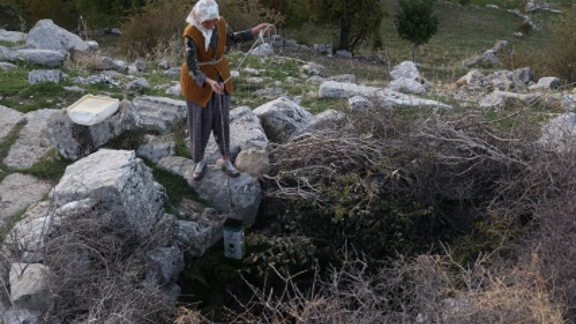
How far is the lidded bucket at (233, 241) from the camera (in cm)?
668.0
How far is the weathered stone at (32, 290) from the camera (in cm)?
531.2
